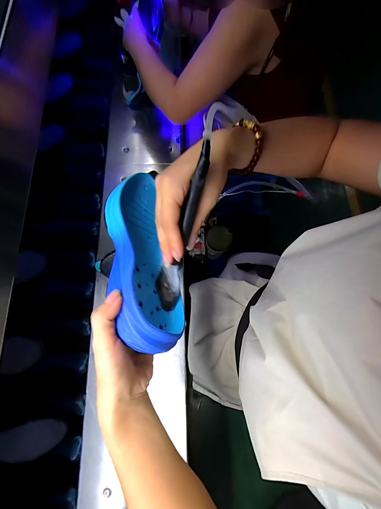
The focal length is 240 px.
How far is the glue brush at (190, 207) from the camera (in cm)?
25.1
